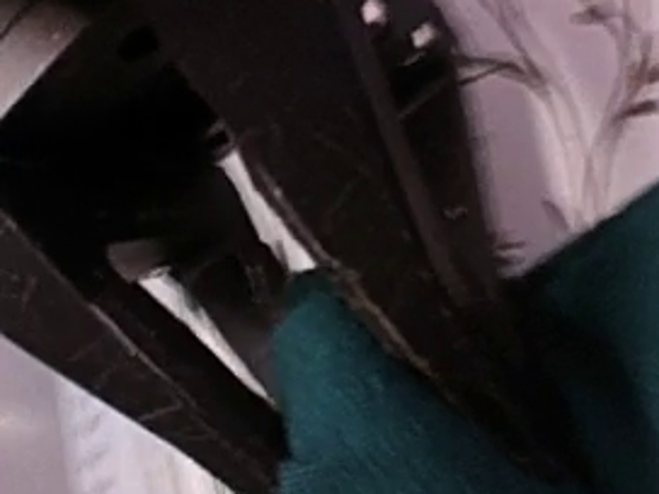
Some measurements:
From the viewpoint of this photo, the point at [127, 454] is 231 mm away.
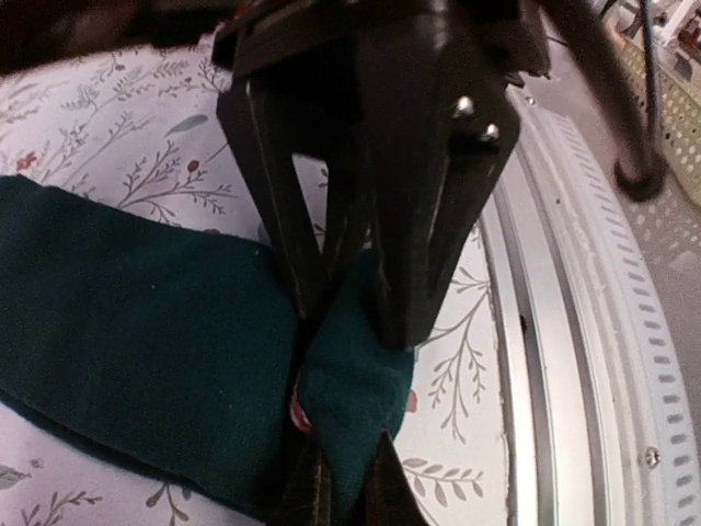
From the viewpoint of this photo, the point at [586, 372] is 137 mm away.
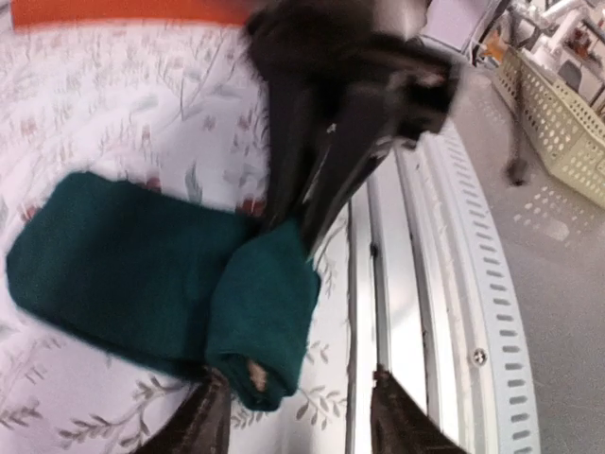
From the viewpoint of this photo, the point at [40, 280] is 119 mm away.
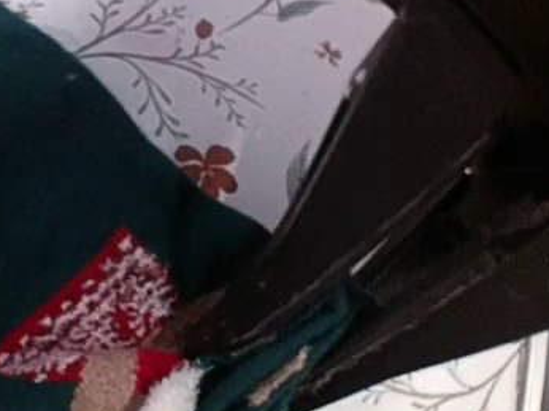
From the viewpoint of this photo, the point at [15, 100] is 110 mm away.
